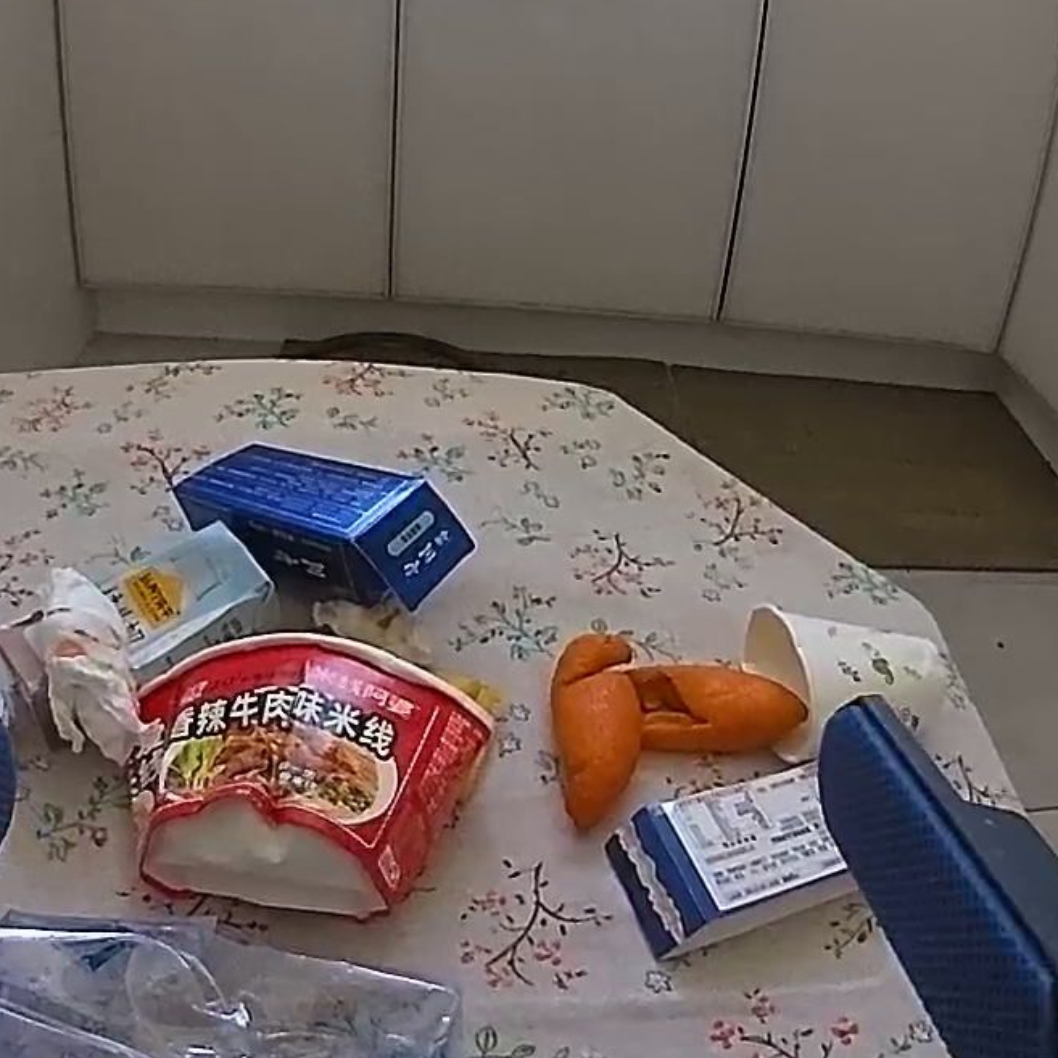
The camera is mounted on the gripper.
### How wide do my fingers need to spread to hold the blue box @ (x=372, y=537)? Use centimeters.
6.0 cm

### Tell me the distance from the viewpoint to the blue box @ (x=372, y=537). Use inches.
16.3 in

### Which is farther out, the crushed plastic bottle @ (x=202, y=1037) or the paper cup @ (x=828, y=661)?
the paper cup

